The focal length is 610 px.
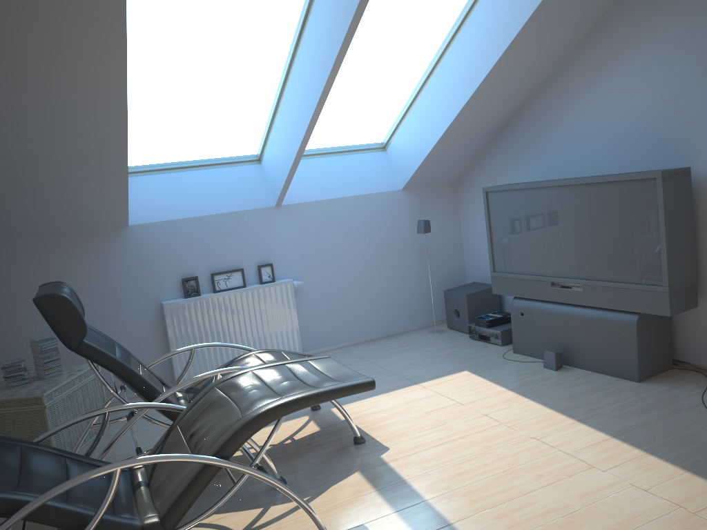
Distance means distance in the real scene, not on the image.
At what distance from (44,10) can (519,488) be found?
3354mm

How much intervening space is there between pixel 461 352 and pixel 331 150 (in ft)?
8.01

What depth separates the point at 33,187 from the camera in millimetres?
4352

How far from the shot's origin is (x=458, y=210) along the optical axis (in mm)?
6688

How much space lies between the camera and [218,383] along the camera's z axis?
315cm

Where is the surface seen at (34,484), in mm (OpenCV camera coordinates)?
(-1303, 899, 2504)

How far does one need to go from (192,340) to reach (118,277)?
0.84 m

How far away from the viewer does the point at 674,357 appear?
14.8ft

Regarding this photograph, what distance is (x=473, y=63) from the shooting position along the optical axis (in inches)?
196

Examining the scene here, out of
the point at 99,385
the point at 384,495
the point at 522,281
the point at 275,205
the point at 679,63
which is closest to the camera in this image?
the point at 384,495

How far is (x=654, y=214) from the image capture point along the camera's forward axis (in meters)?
4.00

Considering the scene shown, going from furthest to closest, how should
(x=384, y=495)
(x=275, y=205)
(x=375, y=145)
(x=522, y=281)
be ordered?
(x=375, y=145)
(x=275, y=205)
(x=522, y=281)
(x=384, y=495)

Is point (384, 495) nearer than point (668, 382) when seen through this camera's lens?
Yes

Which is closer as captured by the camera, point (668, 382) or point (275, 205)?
point (668, 382)

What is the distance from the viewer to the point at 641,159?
14.8 ft

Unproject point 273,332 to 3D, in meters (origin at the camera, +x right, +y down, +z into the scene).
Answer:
(-0.75, 0.63, 5.76)

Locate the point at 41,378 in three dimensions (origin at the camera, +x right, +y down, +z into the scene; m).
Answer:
(-2.24, 0.82, 4.41)

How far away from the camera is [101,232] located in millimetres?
5194

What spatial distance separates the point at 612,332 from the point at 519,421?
1095 mm

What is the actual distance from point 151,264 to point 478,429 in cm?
316

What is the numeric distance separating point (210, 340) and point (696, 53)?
4.36 m

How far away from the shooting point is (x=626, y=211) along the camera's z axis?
165 inches
